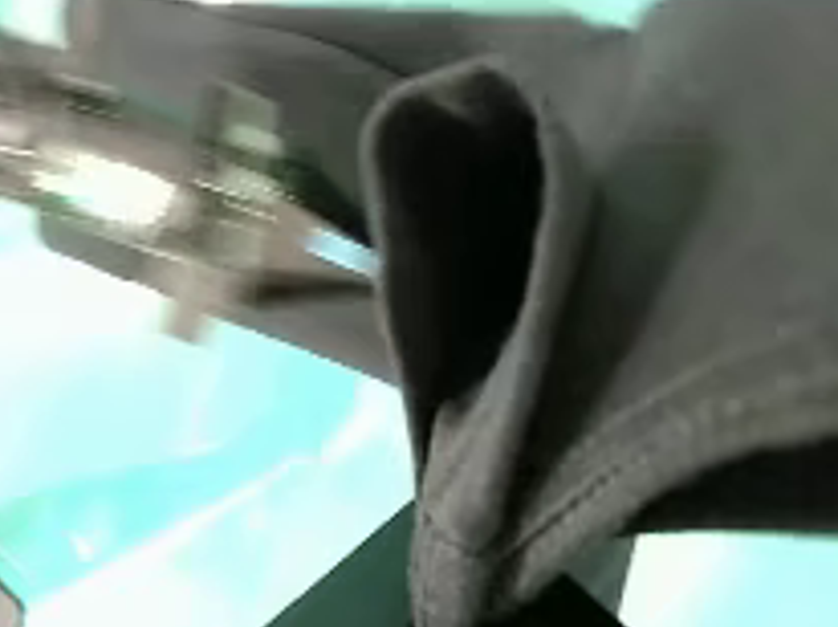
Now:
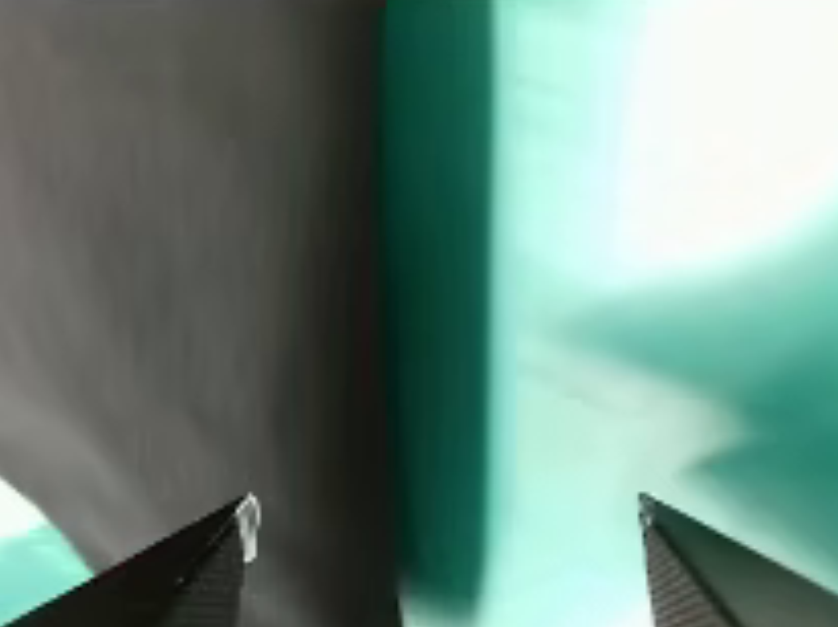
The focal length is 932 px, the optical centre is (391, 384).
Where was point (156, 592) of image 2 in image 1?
on the gripper
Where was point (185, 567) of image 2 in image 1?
on the gripper
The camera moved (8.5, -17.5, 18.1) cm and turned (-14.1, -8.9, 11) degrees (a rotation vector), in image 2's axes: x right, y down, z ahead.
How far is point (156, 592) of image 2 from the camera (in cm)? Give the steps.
Match in image 1: it moves with the camera, so can't triangulate
Estimated depth: about 12.7 cm
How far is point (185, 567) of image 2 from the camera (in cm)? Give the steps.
Match in image 1: it moves with the camera, so can't triangulate
Estimated depth: about 13.5 cm
